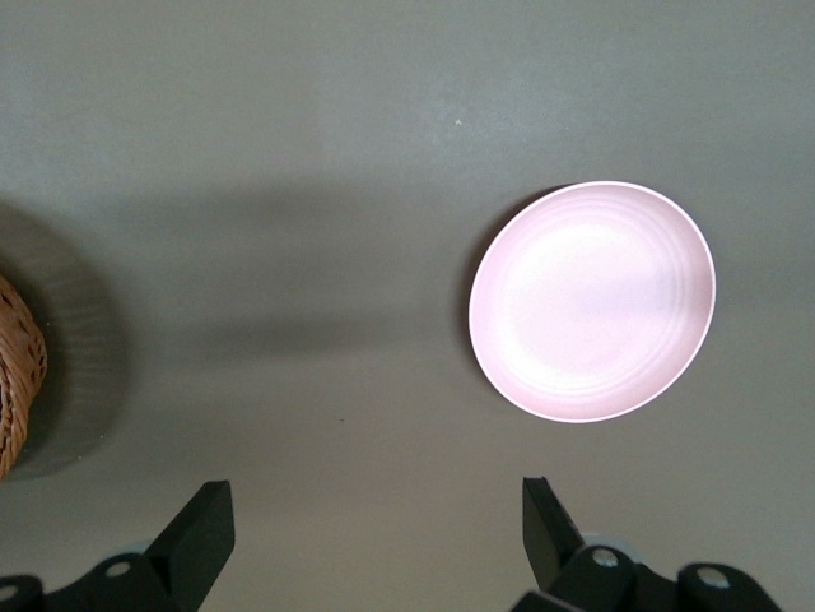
If the robot picked up the pink plate near (x=592, y=298), it would carry it to the wicker basket near (x=23, y=362) by moving it to the left in the frame.
best vertical move in the frame to get closer to the pink plate near (x=592, y=298): up
